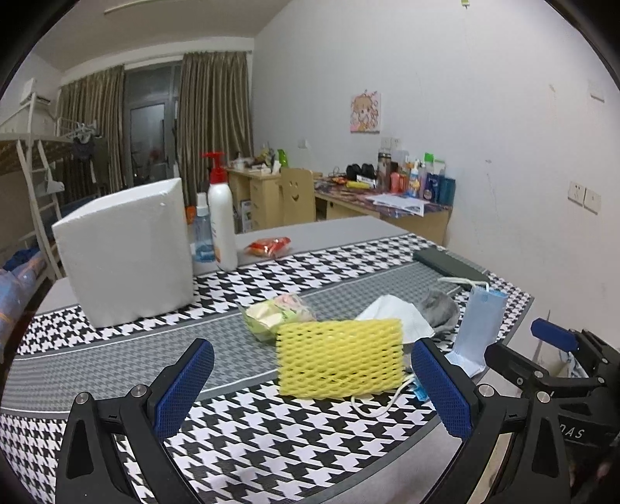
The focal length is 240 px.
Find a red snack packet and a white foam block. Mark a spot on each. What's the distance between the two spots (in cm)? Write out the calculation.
Red snack packet: at (267, 247), depth ≈ 43.7 cm
White foam block: at (123, 247), depth ≈ 21.4 cm
Offset in the image plane ≈ 13.9 cm
Depth offset = 43.7 − 21.4 = 22.3 cm
Distance = √(offset in the image plane² + depth offset²) = √(13.9² + 22.3²) = 26.3 cm
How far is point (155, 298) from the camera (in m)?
0.264
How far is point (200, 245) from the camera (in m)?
0.413
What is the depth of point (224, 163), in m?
3.296
